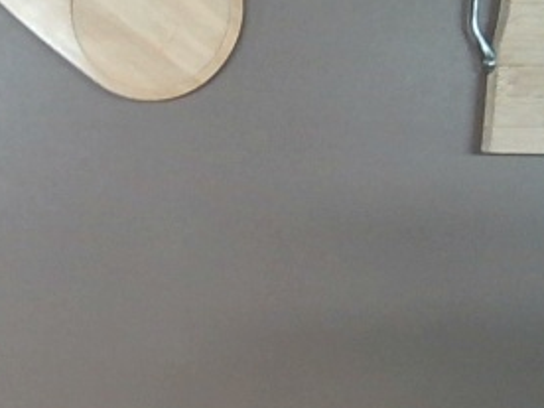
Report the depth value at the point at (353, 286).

63.8 cm.

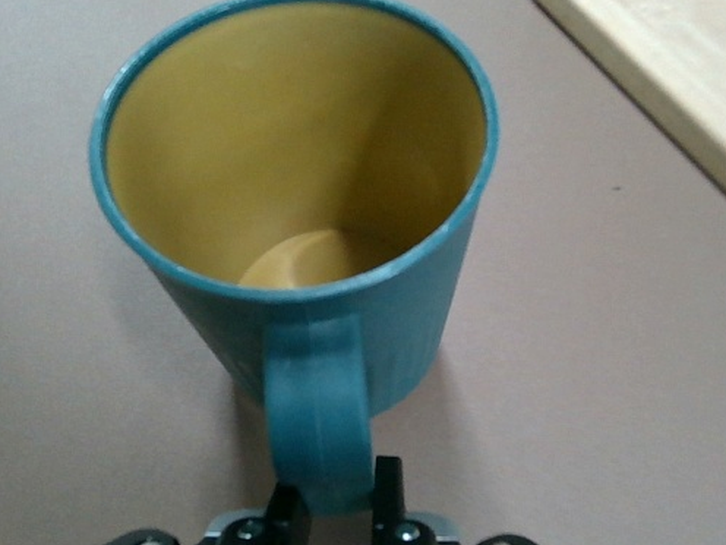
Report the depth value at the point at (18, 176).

24.9 cm.

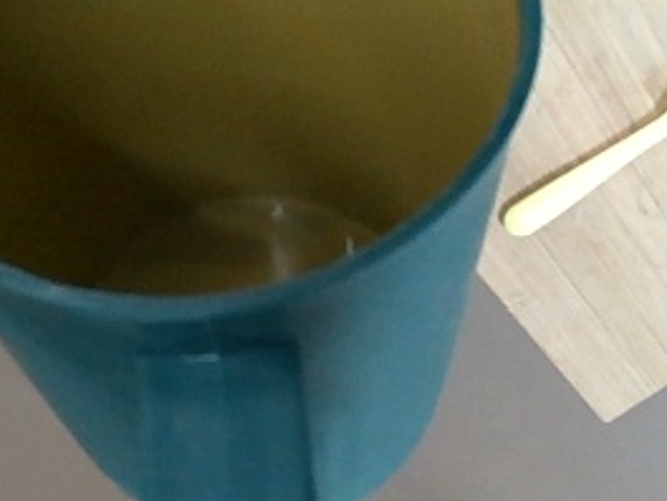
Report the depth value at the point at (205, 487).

8.9 cm.

